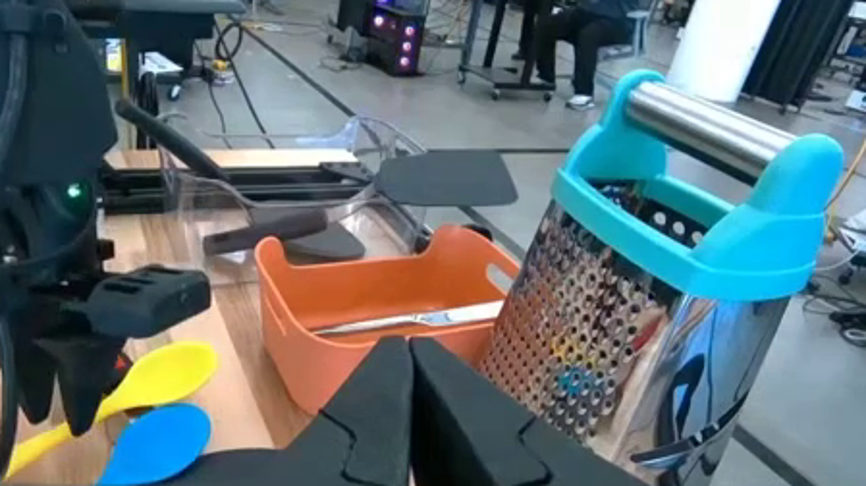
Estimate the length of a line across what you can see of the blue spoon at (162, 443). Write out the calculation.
Physical span ≈ 6.5 cm
Edge pixels: (103, 473), (208, 421)
Span in pixels = √((208 - 103)² + (473 - 421)²) = 117 px
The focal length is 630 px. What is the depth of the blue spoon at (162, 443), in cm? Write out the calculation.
Distance from the camera = focal length × physical span / span in pixels = 630 × 6.5 / 117 = 35.0 cm
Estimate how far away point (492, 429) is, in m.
0.070
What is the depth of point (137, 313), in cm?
27.6
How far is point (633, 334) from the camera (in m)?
0.289
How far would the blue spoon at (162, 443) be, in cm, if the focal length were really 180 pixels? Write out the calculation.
Distance from the camera = focal length × physical span / span in pixels = 180 × 6.5 / 117 = 10.0 cm
